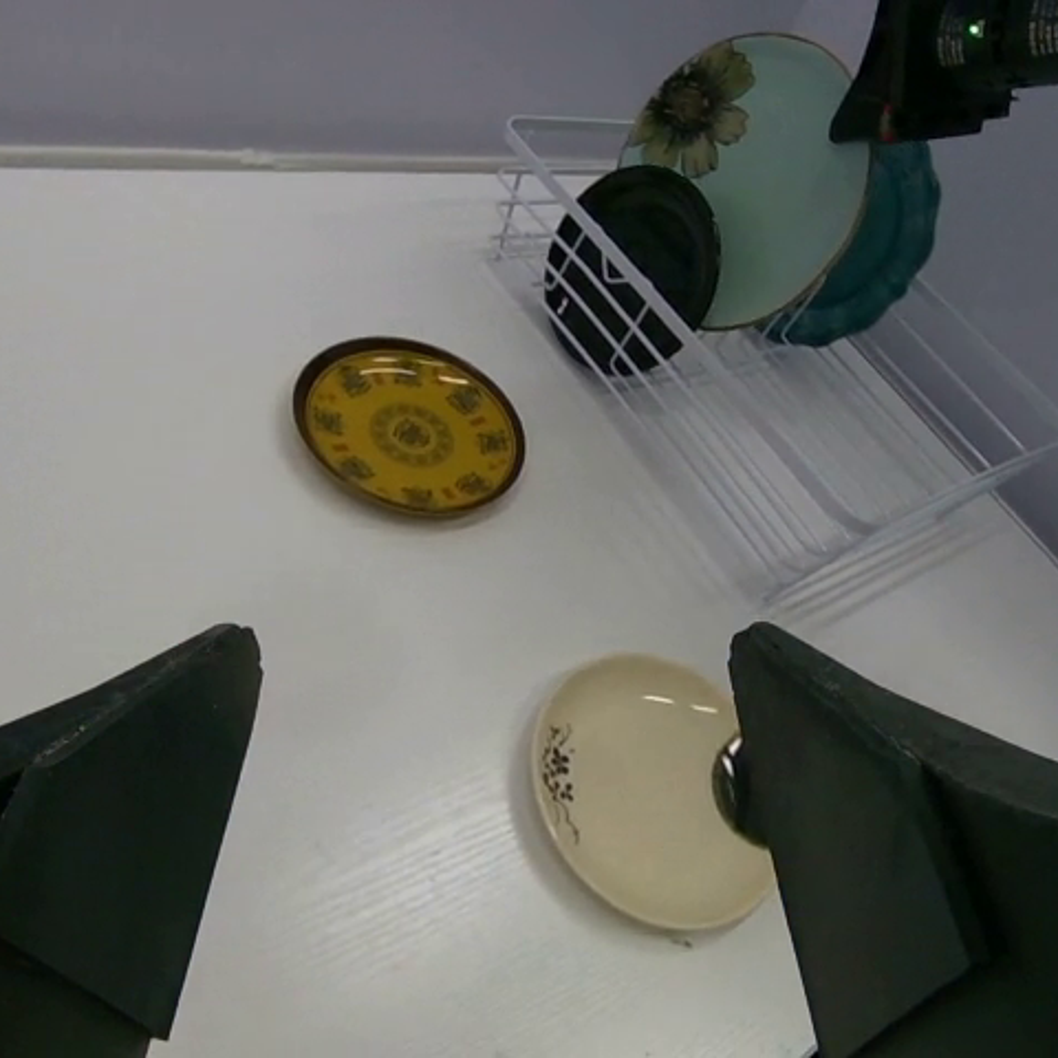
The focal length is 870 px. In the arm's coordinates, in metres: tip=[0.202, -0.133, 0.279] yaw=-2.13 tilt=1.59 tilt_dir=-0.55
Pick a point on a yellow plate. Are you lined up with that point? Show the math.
Yellow plate: at (406, 424)
Going straight down, the gripper lands at: (288, 993)
Offset right in the picture ≈ 0.017 m
Offset up in the picture ≈ 0.335 m
Picture right, in the arm's axes = (cos(yaw), sin(yaw)) = (cos(-2.13), sin(-2.13)) = (-0.531, -0.848)
Picture up, in the arm's axes = (-sin(yaw), cos(yaw)) = (0.848, -0.531)
Move = offset right × picture right + offset up × picture up = 0.017 × (-0.531, -0.848) + 0.335 × (0.848, -0.531) = (0.275, -0.192) m
Goal = tip + move = (0.202, -0.133) + (0.275, -0.192) = (0.477, -0.325) m
Distance to move = √(0.275² + (-0.192)²) = 0.335 m
Lined up (within 0.02 m)? 0.335 ≥ 0.02, so no
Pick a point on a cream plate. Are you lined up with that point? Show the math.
Cream plate: at (633, 732)
Going straight down, the gripper lands at: (288, 993)
Offset right in the picture ≈ 0.166 m
Offset up in the picture ≈ 0.145 m
Picture right, in the arm's axes = (cos(yaw), sin(yaw)) = (cos(-2.13), sin(-2.13)) = (-0.531, -0.848)
Picture up, in the arm's axes = (-sin(yaw), cos(yaw)) = (0.848, -0.531)
Move = offset right × picture right + offset up × picture up = 0.166 × (-0.531, -0.848) + 0.145 × (0.848, -0.531) = (0.035, -0.218) m
Goal = tip + move = (0.202, -0.133) + (0.035, -0.218) = (0.237, -0.351) m
Distance to move = √(0.035² + (-0.218)²) = 0.221 m
Lined up (within 0.02 m)? 0.221 ≥ 0.02, so no
